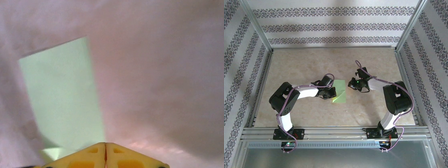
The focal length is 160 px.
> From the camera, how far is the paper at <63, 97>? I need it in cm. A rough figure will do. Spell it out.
Fifteen centimetres.
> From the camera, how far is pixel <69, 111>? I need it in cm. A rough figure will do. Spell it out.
Fifteen centimetres.
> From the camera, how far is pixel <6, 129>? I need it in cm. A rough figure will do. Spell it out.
Twenty-five centimetres.
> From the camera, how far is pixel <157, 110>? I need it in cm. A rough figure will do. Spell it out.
Ten centimetres.
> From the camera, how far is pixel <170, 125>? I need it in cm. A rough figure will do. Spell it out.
Nine centimetres.
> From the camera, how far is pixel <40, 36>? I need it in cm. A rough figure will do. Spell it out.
Fifteen centimetres.
